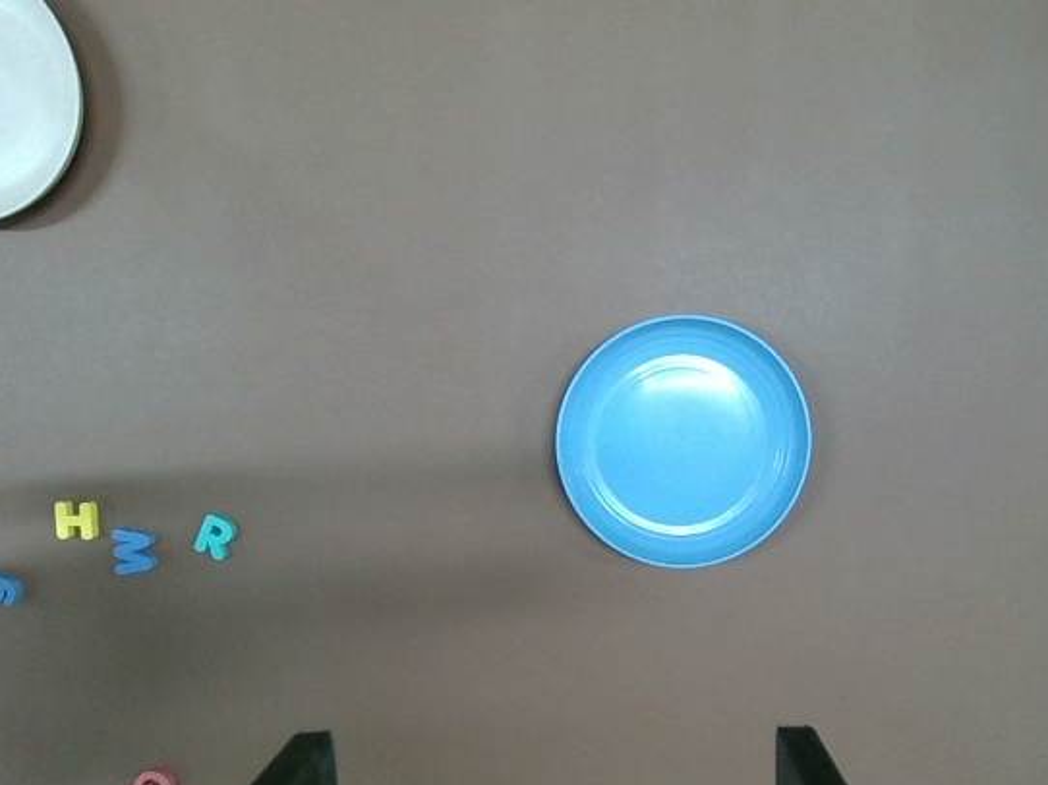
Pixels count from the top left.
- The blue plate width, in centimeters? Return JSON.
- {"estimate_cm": 19.7}
